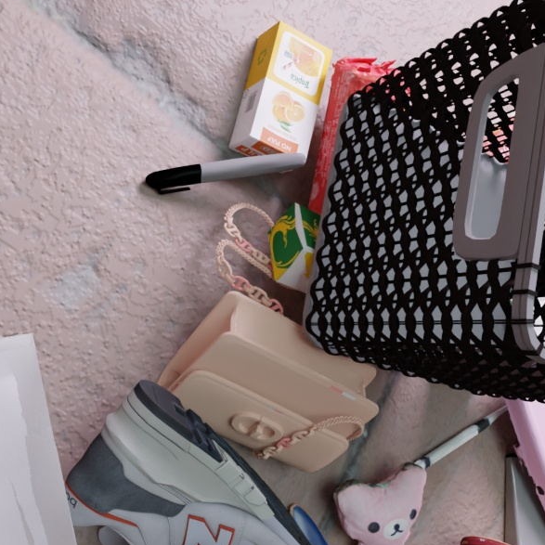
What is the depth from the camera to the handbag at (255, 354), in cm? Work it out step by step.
Edges: (236, 204), (314, 471)
Real span across the view ≈ 24.2 cm
Span in the image = sqrt((314 - 236)^2 + (471 - 204)^2) = 278 px
Focal length ≈ 850 px
Depth = focal length * real span / span in the image = 850 * 24.2 / 278 = 74.0 cm
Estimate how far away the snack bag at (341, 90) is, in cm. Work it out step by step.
Edges: (391, 60), (314, 212)
Real span across the view ≈ 15.5 cm
Span in the image = sqrt((391 - 314)^2 + (212 - 60)^2) = 170 px
Depth = focal length * real span / span in the image = 850 * 15.5 / 170 = 77.5 cm
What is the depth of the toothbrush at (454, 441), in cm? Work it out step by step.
Edges: (417, 466), (507, 408)
Real span across the view ≈ 11.0 cm
Span in the image = sqrt((507 - 417)^2 + (466 - 408)^2) = 107 px
Depth = focal length * real span / span in the image = 850 * 11.0 / 107 = 87.4 cm
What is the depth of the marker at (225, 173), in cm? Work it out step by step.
Edges: (146, 184), (306, 158)
Real span across the view ≈ 13.7 cm
Span in the image = sqrt((306 - 146)^2 + (184 - 158)^2) = 162 px
Depth = focal length * real span / span in the image = 850 * 13.7 / 162 = 71.9 cm
